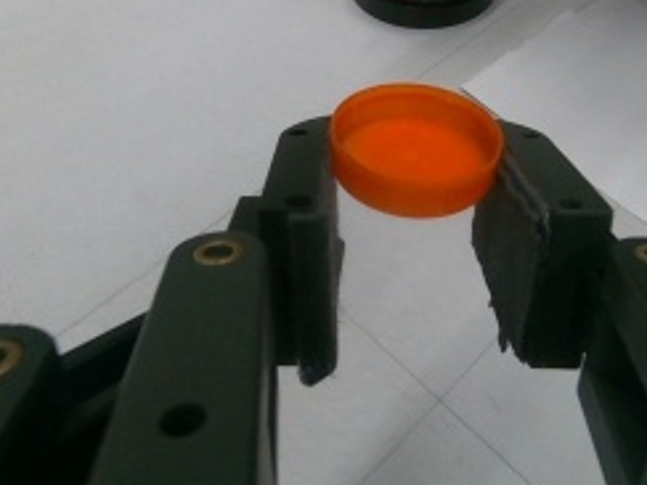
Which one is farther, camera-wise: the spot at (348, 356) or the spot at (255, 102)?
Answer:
spot at (255, 102)
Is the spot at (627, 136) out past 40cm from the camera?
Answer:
no
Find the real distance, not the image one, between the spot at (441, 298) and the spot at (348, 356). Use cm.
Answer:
3.4
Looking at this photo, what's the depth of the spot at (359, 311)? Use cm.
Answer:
17.4
